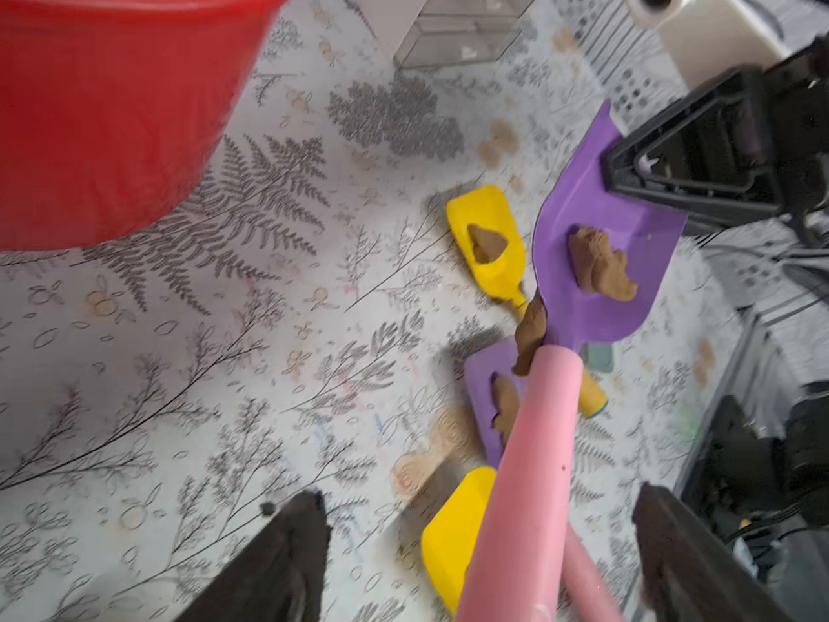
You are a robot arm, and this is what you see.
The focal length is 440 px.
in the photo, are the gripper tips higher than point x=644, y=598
Yes
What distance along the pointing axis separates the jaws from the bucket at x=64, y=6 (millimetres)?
About 40 millimetres
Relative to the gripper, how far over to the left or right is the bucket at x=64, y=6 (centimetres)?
Left by 8.5 centimetres
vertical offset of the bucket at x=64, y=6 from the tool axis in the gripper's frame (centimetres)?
Up by 9.1 centimetres
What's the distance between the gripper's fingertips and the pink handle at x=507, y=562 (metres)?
About 0.020 metres
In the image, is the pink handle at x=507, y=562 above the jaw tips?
No
